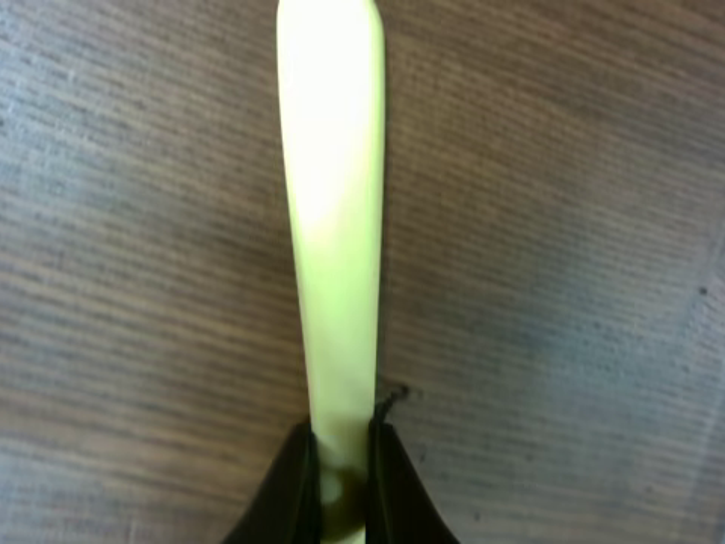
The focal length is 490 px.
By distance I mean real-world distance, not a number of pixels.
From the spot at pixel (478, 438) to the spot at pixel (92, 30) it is 110 millimetres.
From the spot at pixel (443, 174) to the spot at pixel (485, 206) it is 11 millimetres.
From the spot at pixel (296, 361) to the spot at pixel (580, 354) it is 65 millimetres.
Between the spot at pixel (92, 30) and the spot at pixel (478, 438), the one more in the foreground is the spot at pixel (92, 30).
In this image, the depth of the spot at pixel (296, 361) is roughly 98 millimetres.
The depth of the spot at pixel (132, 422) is 92 millimetres.
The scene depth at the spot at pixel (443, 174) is 100 millimetres.
